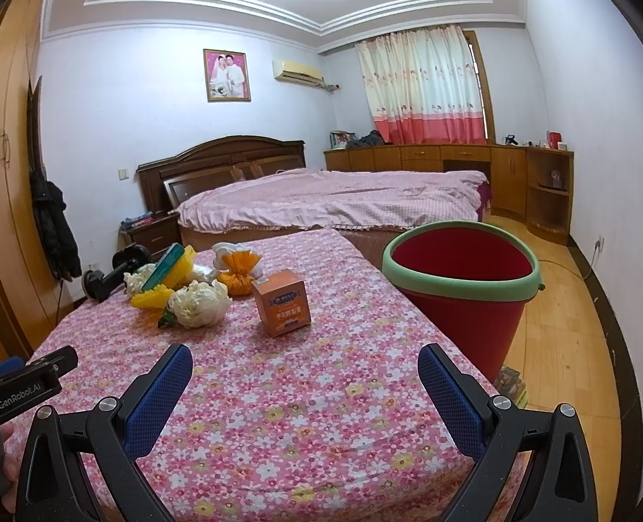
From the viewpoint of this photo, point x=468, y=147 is 2.55 metres away.
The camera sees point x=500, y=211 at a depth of 2.49 metres.
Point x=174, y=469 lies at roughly 0.12 metres from the camera.
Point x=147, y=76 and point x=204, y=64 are 0.66 metres apart.
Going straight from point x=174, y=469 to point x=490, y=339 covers 0.36 metres.
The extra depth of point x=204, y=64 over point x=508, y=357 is 1.21 metres.
